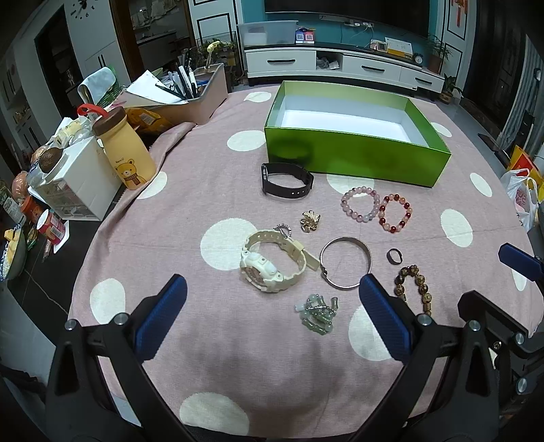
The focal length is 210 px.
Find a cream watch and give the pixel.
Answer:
(270, 262)

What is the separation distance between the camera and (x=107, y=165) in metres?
0.28

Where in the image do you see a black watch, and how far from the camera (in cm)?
(287, 179), 29.4 cm

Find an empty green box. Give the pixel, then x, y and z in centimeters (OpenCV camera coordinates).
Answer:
(353,156), at (11.0, -8.0, 25.9)

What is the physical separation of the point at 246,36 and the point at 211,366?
1948 millimetres

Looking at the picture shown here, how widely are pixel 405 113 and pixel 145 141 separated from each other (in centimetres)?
58.4

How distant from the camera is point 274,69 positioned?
148.6cm

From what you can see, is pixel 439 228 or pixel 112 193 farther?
pixel 112 193

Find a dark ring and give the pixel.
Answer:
(394, 255)

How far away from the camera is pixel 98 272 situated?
0.704ft

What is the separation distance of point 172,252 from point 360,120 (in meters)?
0.42

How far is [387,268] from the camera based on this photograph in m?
0.20

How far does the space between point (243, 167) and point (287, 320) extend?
22.7 centimetres

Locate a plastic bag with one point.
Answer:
(522, 194)

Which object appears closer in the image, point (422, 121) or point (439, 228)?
point (439, 228)

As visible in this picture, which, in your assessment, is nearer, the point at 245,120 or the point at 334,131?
the point at 334,131

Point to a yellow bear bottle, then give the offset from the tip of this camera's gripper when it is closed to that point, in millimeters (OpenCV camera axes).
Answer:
[125,152], offset (-230, -134, 130)

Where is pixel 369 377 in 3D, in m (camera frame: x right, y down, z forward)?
(0.093, 0.156, 0.138)

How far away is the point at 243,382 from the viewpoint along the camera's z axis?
148 millimetres

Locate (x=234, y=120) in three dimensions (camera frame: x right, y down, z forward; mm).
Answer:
(-81, -203, 410)

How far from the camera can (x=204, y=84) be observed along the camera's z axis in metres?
0.39

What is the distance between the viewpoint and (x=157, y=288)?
0.21 meters

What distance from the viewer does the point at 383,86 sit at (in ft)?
5.03
